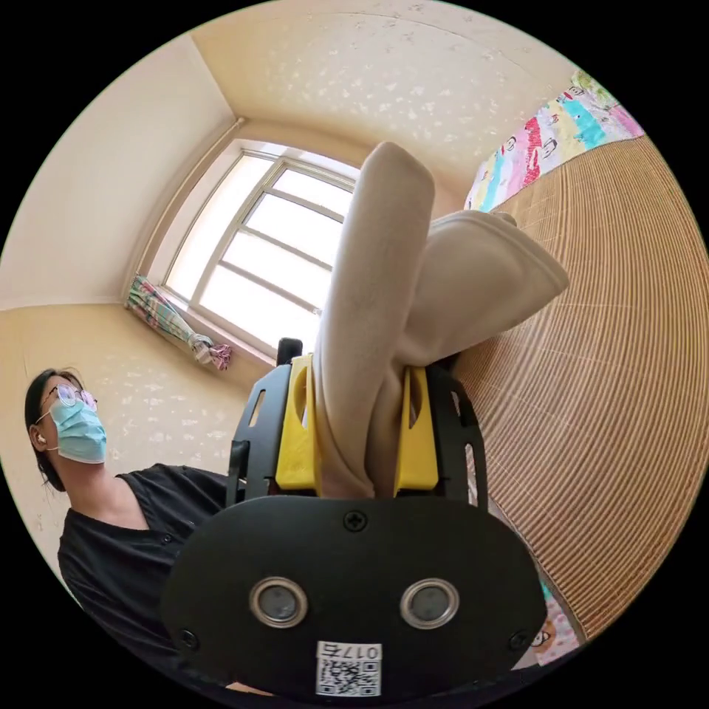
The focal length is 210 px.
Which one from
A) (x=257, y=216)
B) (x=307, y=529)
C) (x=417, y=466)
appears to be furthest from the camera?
(x=257, y=216)

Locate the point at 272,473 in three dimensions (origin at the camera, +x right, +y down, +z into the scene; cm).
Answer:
(-2.8, 3.7, 6.1)

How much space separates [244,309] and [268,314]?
10.41 inches

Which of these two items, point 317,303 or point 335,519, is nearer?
point 335,519

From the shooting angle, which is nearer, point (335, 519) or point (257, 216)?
point (335, 519)

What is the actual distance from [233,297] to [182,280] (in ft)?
2.54

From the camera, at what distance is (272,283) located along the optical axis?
1.75 meters

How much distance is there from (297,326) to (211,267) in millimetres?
1152

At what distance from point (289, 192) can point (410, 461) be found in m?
2.39

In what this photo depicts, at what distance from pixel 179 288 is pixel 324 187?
1881mm

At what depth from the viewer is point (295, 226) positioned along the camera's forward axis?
1.65m

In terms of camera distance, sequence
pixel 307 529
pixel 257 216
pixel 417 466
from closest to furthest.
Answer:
pixel 307 529, pixel 417 466, pixel 257 216

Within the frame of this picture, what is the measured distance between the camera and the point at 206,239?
1.66 m

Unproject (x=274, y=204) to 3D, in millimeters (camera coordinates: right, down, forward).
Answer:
(-803, -1562, 1613)

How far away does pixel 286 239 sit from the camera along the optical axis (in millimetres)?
1676

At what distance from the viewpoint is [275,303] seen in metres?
1.78

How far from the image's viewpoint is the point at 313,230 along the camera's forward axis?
1656mm

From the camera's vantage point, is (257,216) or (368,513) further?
(257,216)

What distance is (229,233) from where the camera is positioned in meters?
1.63

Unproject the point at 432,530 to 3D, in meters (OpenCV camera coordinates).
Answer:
(0.020, 0.044, 0.041)

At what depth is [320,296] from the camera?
5.750 ft

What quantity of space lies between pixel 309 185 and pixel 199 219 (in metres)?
1.32

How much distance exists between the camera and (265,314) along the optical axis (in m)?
1.80
